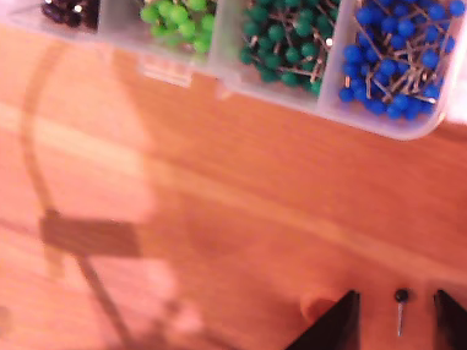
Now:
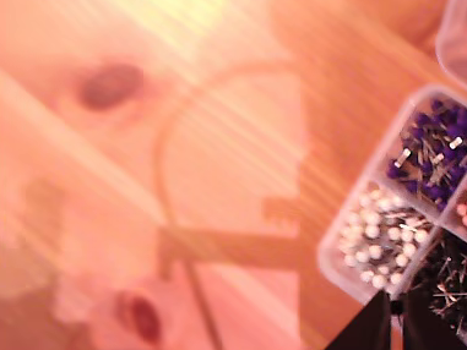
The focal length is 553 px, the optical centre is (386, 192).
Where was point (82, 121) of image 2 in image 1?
out of view
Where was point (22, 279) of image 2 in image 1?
out of view
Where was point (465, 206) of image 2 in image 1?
out of view
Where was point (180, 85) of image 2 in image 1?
out of view
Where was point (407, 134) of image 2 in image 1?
out of view
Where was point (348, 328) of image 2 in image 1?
on the gripper
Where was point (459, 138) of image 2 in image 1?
out of view
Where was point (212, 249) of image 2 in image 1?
out of view
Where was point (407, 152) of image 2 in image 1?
out of view
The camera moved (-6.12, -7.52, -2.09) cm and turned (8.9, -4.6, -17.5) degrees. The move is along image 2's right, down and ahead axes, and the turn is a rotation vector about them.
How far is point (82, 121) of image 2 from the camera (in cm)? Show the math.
Match in image 1: out of view, so can't triangulate
Depth ~ 20.0 cm
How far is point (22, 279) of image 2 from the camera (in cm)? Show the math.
Match in image 1: out of view, so can't triangulate
Depth ~ 21.1 cm
